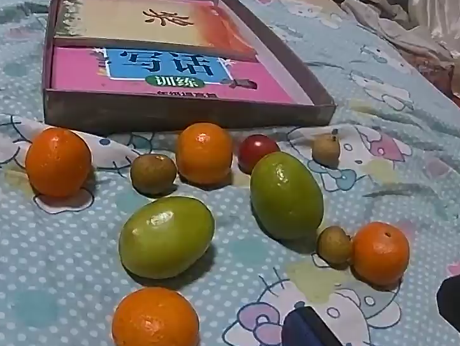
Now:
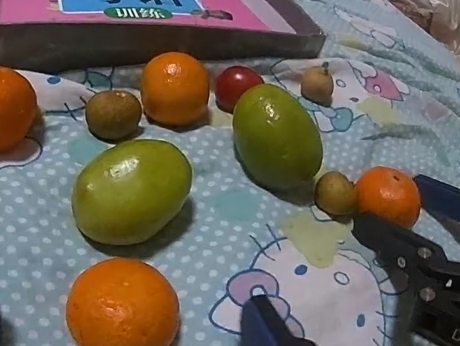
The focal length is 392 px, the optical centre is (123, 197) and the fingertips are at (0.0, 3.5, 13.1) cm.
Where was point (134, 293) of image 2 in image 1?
[167, 312]
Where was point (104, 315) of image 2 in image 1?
[143, 327]
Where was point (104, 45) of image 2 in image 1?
[147, 113]
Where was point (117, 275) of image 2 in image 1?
[154, 298]
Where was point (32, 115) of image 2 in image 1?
[87, 171]
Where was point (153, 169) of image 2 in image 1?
[184, 220]
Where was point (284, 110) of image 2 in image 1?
[292, 174]
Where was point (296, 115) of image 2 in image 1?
[303, 179]
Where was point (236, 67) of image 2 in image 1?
[256, 136]
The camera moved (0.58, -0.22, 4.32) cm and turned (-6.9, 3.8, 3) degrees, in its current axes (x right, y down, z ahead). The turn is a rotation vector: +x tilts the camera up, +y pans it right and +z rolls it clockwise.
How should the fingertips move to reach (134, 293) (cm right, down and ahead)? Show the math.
In image 1: (167, 312)
Lens distortion: too large to triangulate
Estimated depth ≈ 12.0 cm
Right of the camera = (x - centre x) * depth / focal length = (134 - 123) * 12.0 / 392 = 0.3 cm
Down from the camera = (y - centre y) * depth / focal length = (293 - 197) * 12.0 / 392 = 2.9 cm
From the fingertips = (right, down, depth) - fingertips = (0.3, 2.9, 12.0) - (0.0, 3.5, 13.1) = (0.3, -0.6, -1.1) cm
Would the fingertips close on that exact spot? yes
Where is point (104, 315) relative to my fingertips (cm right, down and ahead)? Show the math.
In image 1: (143, 327)
Lens distortion: too large to triangulate
Estimated depth ≈ 11.6 cm
Right of the camera = (x - centre x) * depth / focal length = (104 - 123) * 11.6 / 392 = -0.6 cm
Down from the camera = (y - centre y) * depth / focal length = (315 - 197) * 11.6 / 392 = 3.5 cm
From the fingertips = (right, down, depth) - fingertips = (-0.6, 3.5, 11.6) - (0.0, 3.5, 13.1) = (-0.6, 0.0, -1.5) cm
Would the fingertips close on that exact spot? yes
